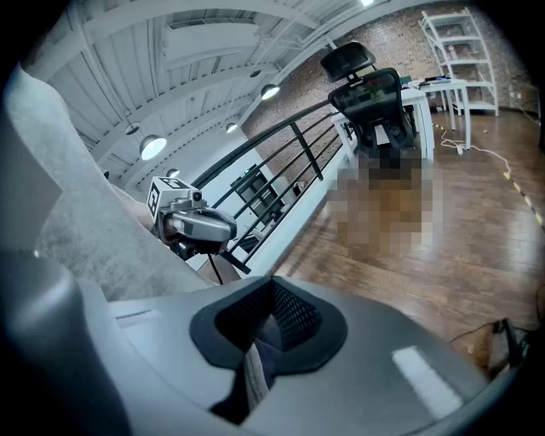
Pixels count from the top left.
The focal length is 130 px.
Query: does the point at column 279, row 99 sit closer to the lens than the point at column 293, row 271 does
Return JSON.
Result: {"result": false}
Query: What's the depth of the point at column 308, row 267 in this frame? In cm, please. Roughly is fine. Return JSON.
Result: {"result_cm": 95}
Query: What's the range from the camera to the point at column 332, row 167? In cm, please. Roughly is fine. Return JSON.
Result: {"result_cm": 169}
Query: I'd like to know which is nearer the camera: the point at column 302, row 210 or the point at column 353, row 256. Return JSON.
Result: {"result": "point at column 353, row 256"}
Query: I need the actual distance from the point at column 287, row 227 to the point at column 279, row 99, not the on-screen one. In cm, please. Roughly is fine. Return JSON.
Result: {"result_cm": 481}
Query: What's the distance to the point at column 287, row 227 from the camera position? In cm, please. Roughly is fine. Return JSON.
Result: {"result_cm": 133}
